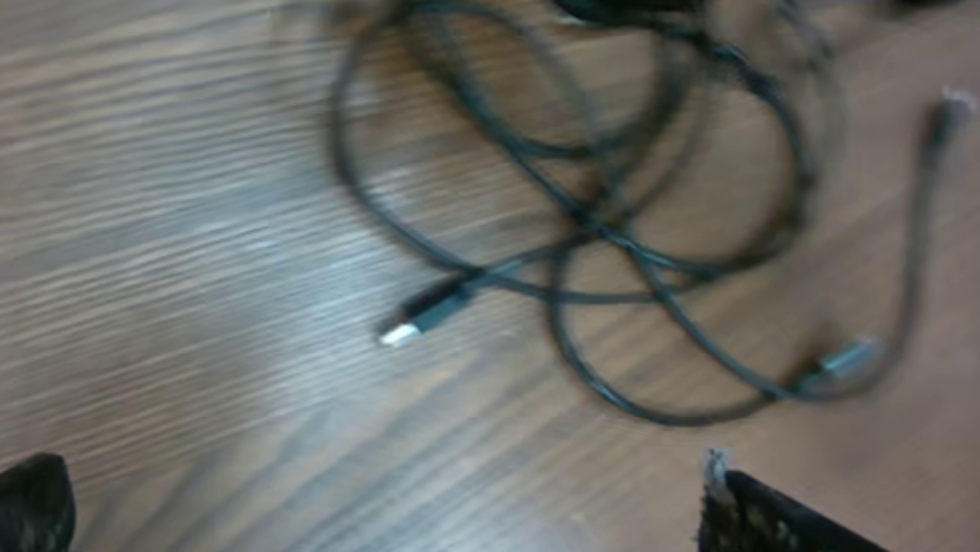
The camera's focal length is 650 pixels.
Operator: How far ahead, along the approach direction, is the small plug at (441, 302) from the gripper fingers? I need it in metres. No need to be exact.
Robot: about 0.16 m
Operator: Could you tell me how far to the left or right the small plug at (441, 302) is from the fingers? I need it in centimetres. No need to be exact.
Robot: right 2 cm
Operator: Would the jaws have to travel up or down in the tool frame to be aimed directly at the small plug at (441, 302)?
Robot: down
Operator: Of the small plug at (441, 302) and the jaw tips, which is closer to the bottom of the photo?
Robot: the jaw tips
